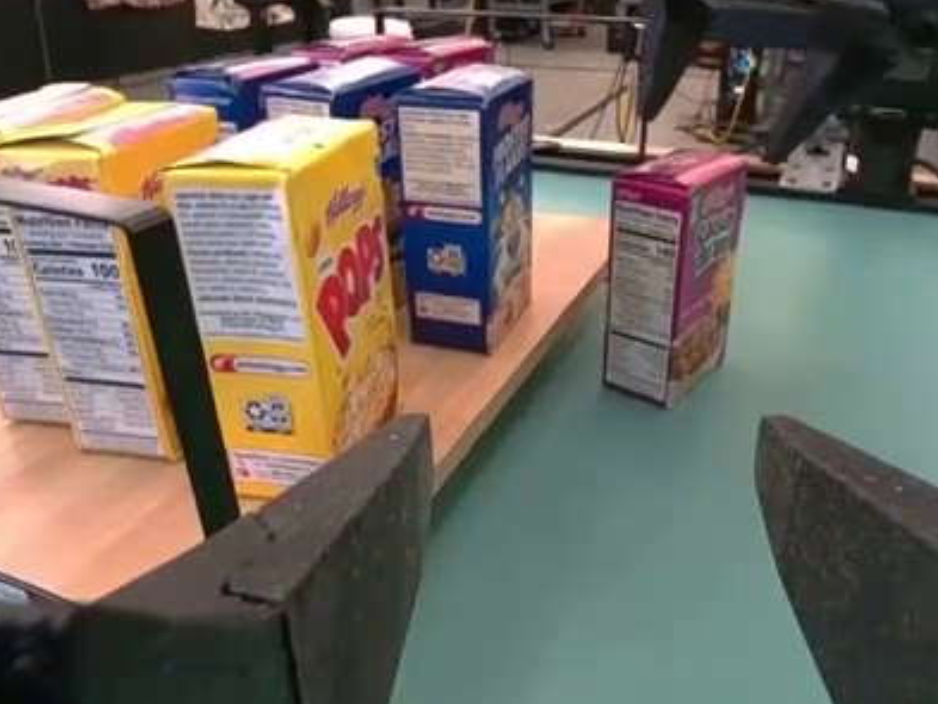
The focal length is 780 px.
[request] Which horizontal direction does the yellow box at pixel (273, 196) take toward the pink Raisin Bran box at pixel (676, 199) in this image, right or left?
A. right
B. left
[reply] A
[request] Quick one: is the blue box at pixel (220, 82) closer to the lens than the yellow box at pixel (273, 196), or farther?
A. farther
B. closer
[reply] A
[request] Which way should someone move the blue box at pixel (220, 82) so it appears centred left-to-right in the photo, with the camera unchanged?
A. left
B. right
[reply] B
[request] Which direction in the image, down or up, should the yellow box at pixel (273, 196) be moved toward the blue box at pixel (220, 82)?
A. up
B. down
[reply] A
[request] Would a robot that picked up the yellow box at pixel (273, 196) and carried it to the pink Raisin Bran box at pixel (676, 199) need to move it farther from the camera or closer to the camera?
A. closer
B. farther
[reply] B
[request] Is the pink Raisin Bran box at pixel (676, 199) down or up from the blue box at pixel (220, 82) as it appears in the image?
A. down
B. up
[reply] A
